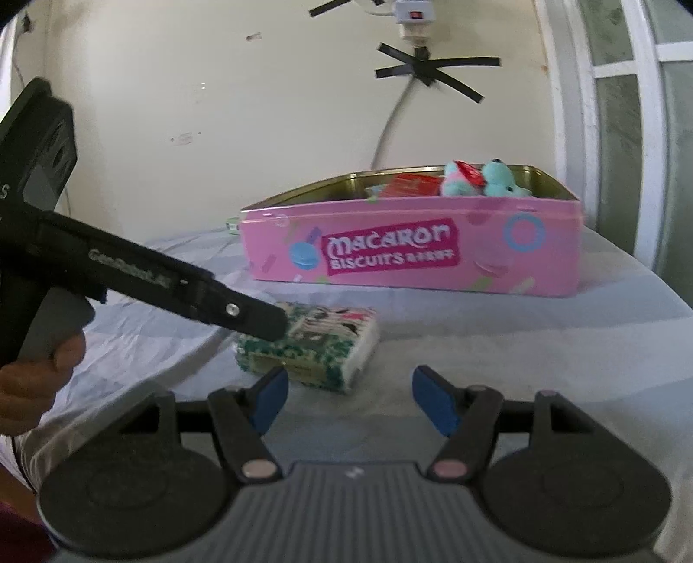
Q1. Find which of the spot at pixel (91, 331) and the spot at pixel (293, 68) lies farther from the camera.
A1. the spot at pixel (293, 68)

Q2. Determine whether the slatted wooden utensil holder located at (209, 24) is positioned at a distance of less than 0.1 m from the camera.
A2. I can't spot any slatted wooden utensil holder.

